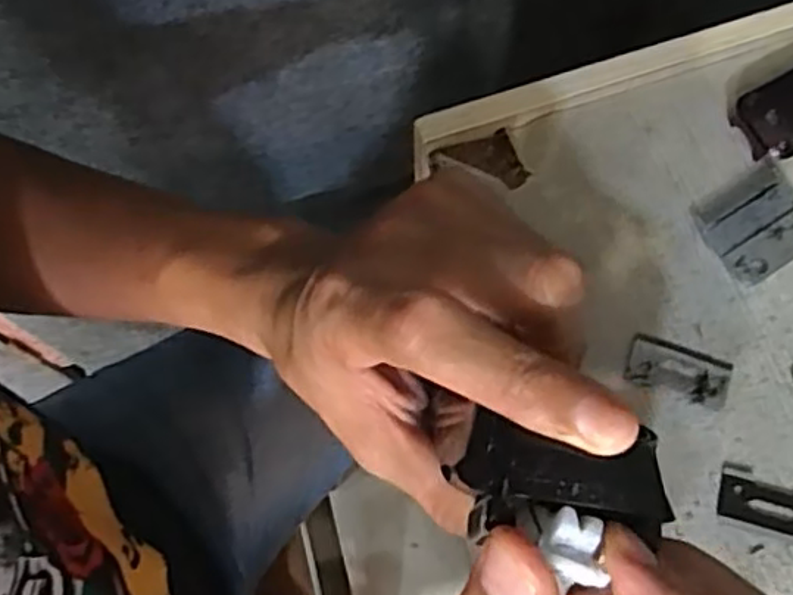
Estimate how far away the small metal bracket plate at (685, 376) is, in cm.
33.1
